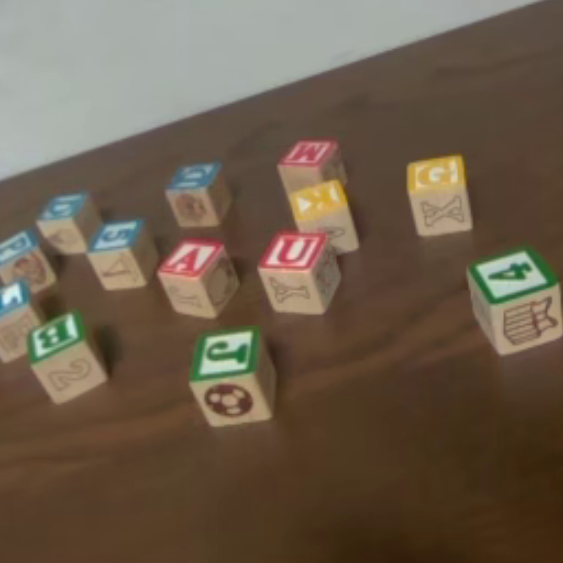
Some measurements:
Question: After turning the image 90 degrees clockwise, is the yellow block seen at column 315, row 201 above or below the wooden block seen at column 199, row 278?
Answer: Below

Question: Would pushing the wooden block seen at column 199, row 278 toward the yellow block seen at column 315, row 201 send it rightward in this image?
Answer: Yes

